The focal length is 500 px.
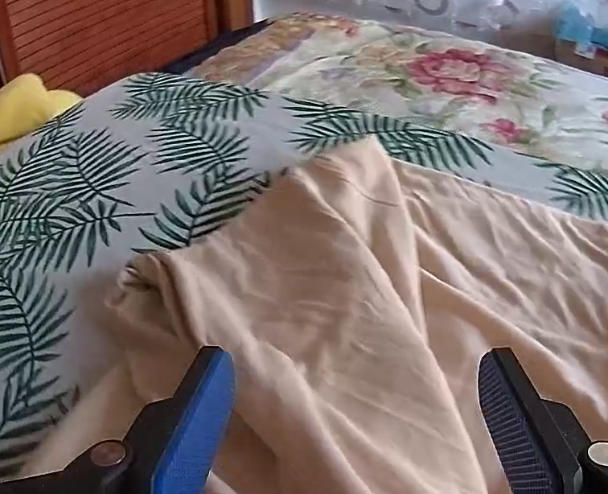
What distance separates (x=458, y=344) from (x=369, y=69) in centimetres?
121.8

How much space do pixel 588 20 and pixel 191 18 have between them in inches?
59.97

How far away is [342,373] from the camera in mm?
190

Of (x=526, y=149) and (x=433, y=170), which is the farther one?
(x=526, y=149)

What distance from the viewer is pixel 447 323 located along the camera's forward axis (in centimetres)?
21.8

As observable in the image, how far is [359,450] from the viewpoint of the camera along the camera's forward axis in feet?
0.521

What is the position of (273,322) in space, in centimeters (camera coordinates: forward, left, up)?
(21.2, 1.3, -3.2)

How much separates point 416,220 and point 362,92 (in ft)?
3.292

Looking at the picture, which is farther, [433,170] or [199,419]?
[433,170]

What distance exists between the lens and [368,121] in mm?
381

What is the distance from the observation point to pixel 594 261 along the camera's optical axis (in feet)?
0.790

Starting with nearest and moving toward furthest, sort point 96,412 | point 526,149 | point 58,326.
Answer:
point 96,412
point 58,326
point 526,149

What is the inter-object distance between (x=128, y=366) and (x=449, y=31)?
2.156 meters

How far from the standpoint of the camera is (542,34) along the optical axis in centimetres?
179.0

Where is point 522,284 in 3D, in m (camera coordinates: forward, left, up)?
(0.235, -0.109, -0.019)

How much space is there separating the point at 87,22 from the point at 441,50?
1.009 m

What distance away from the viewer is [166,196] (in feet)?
1.038

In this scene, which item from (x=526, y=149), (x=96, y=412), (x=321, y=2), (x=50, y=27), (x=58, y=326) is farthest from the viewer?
(x=321, y=2)

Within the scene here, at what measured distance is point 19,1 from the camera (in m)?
0.781

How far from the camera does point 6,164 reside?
0.361 metres

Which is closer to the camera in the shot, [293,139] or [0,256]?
[0,256]

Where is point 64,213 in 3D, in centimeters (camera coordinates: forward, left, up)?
(30.6, 15.9, 2.1)

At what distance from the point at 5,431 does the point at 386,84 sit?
1.217 metres
